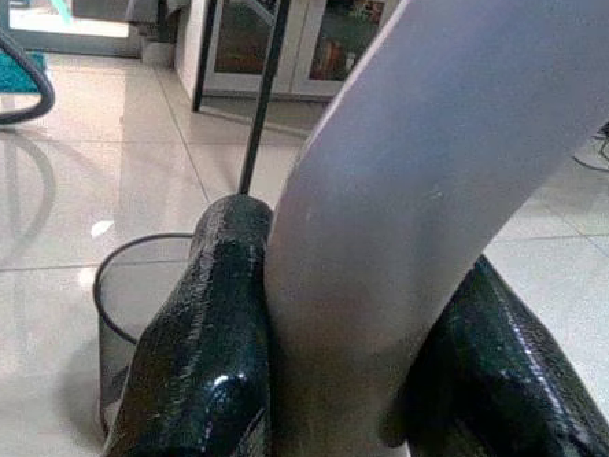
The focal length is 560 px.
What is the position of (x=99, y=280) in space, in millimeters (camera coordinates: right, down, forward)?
(-255, 64, 688)

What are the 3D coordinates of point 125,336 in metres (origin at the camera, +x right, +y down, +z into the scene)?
(-0.208, 0.125, 0.650)

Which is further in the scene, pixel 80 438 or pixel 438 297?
pixel 80 438

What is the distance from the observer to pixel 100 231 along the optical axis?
111.5 cm

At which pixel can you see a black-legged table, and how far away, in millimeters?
(277, 29), 1091 millimeters

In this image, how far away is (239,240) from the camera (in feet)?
0.232

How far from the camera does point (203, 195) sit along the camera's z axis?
1.300 meters

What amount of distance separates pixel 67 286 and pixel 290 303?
1003mm

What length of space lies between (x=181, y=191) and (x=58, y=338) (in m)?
0.499

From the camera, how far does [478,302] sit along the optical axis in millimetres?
63

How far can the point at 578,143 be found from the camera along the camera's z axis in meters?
0.061

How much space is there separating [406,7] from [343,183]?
2.1 cm

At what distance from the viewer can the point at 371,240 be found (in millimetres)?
57

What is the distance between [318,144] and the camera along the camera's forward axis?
0.198ft

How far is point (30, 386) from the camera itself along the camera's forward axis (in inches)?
31.76

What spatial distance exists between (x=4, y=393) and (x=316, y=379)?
34.07 inches
